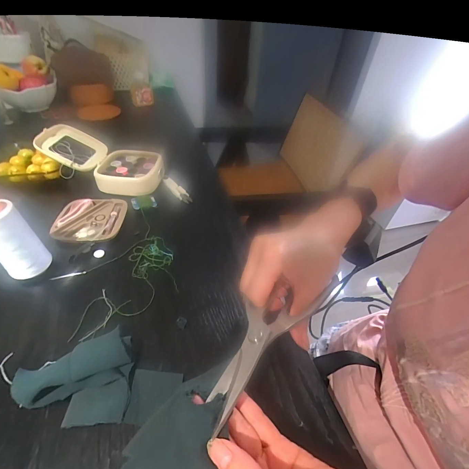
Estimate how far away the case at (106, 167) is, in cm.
53.3
